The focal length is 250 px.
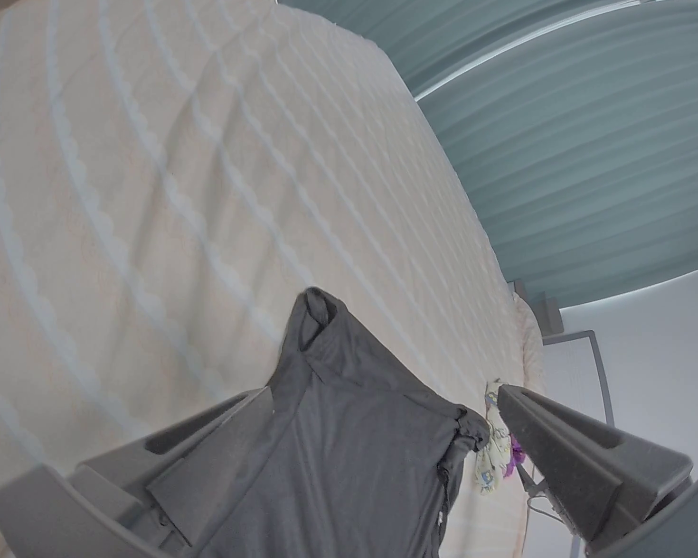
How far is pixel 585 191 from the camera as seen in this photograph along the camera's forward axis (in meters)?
0.967

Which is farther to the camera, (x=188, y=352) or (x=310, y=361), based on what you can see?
(x=310, y=361)

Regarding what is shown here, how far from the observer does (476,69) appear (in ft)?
2.981

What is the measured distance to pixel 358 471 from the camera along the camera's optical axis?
0.262 m

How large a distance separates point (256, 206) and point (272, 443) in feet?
0.790

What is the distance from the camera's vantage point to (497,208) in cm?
131.1

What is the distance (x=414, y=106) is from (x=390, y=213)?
75.2cm

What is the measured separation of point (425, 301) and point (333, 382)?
0.926 feet

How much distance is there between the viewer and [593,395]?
866 mm

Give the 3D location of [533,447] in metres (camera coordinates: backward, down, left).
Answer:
(-0.056, 0.056, -0.057)

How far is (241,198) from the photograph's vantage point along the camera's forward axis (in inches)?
10.04

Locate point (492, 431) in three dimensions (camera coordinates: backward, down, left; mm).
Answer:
(-530, 418, -373)

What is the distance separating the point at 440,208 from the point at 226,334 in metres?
0.687

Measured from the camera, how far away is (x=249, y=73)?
291 millimetres

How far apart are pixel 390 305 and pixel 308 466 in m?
0.257

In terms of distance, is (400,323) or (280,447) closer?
(280,447)

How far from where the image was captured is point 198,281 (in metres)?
0.204

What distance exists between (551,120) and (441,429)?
1.495 m

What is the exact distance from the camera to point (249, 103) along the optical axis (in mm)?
285

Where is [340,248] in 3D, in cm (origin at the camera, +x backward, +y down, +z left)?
(-34.7, -4.3, 1.2)

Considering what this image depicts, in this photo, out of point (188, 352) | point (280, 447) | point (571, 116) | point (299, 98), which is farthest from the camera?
point (571, 116)

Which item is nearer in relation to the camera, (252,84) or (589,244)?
(252,84)

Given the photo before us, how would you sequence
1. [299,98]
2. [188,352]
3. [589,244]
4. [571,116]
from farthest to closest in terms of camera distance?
[589,244], [571,116], [299,98], [188,352]
